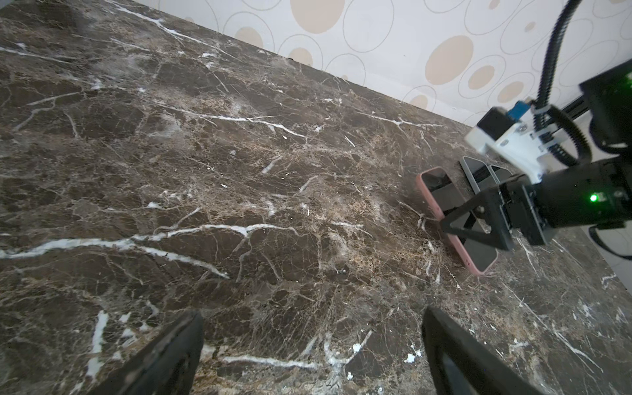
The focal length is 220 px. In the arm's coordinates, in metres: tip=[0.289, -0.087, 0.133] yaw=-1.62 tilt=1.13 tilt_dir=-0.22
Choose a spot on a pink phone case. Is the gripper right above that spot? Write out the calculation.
Pink phone case: at (437, 211)
Going straight down, the gripper lands at: (259, 350)
Gap right in the picture ≈ 0.240 m
Gap up in the picture ≈ 0.166 m
Picture right, in the arm's axes = (cos(yaw), sin(yaw)) = (cos(-1.62), sin(-1.62)) = (-0.049, -0.999)
Picture up, in the arm's axes = (-sin(yaw), cos(yaw)) = (0.999, -0.049)
Move = gap right · picture right + gap up · picture up = 0.240 · (-0.049, -0.999) + 0.166 · (0.999, -0.049) = (0.154, -0.248) m
New position = tip + move = (0.289, -0.087) + (0.154, -0.248) = (0.443, -0.335) m
Length of the move = √(0.154² + (-0.248)²) = 0.292 m
Lined up (within 0.02 m)? 0.292 ≥ 0.02, so no
